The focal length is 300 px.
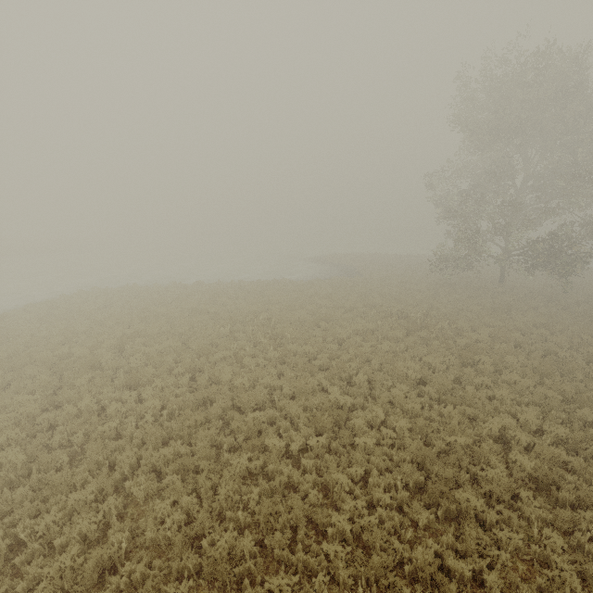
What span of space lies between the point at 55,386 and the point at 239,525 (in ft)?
31.3

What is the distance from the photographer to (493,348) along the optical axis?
14.8 m

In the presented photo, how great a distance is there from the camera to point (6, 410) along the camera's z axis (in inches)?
374

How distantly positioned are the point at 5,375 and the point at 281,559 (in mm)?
12276

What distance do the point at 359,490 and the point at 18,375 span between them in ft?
43.6

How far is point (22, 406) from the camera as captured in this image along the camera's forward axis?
9.64 meters

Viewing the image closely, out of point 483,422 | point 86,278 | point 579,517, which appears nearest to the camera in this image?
point 579,517

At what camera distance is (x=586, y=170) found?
19203 millimetres

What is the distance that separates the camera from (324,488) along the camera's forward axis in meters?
7.38

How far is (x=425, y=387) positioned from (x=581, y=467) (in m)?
4.29

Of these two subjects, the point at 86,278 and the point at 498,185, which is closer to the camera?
the point at 498,185

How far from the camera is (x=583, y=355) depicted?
45.2 ft

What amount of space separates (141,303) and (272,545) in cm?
1855

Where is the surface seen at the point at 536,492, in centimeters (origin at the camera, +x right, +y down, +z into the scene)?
(588, 479, 725)

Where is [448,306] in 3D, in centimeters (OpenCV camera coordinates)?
(1083, 69, 2106)

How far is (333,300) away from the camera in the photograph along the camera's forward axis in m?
22.1

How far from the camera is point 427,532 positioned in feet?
21.0

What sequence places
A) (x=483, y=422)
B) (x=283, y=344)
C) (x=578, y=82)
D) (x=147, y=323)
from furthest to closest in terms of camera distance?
(x=578, y=82), (x=147, y=323), (x=283, y=344), (x=483, y=422)

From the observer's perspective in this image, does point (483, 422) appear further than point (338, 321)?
No

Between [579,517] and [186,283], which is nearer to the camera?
[579,517]

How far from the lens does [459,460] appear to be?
8.05 meters
